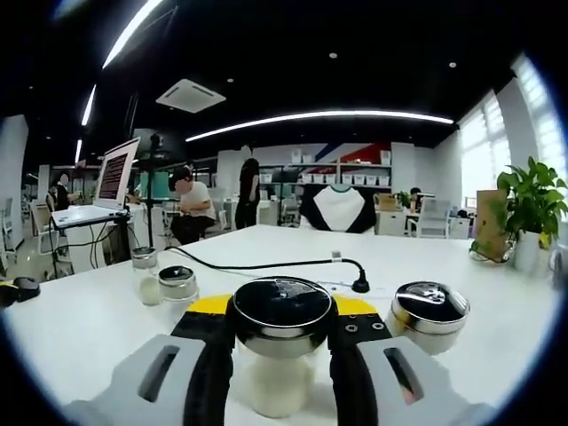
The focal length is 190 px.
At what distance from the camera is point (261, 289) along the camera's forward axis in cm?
10.4

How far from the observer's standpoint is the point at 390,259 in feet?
1.56

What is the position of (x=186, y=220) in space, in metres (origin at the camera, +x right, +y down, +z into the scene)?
(-1.145, 0.092, 2.040)

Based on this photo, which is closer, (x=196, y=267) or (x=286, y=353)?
(x=286, y=353)

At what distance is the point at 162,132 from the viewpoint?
1500 millimetres

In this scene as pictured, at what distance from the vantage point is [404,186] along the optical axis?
12.668 feet

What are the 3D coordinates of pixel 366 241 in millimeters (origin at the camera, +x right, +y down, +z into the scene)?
(339, 117, 701)

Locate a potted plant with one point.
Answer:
[525,208]

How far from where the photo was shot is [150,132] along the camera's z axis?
4.937 feet

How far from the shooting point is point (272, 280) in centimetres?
11.5

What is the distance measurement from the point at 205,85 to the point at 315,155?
133.91 inches

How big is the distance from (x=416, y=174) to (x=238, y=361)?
16.412ft

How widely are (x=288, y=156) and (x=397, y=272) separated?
496.9 cm

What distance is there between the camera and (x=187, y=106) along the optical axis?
264.8cm

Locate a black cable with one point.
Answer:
(265, 266)

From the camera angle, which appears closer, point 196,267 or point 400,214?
point 196,267

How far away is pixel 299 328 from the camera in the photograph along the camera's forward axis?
0.238ft

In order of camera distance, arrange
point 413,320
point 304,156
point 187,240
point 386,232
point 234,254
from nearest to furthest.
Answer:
point 413,320
point 234,254
point 187,240
point 386,232
point 304,156

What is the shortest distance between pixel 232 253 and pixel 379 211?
236.5cm
